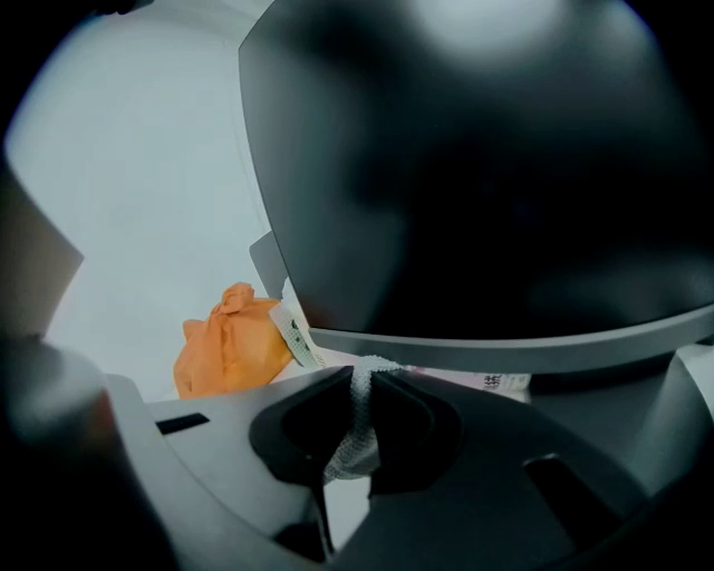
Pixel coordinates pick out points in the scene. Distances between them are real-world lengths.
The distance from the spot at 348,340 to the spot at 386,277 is 4.7 centimetres.
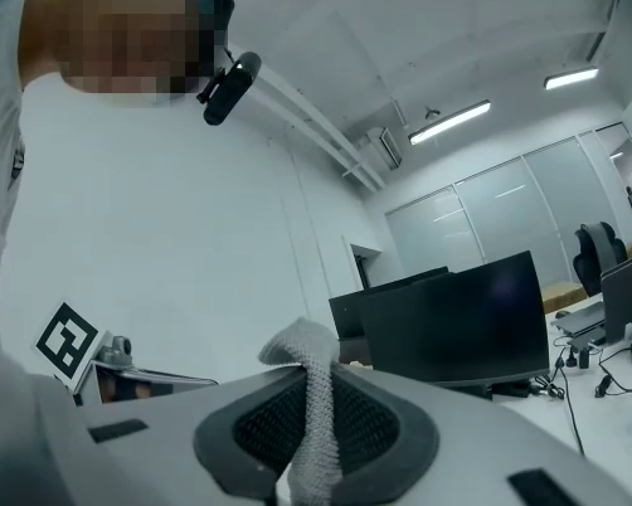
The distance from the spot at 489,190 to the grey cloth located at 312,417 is 340.5 centimetres.
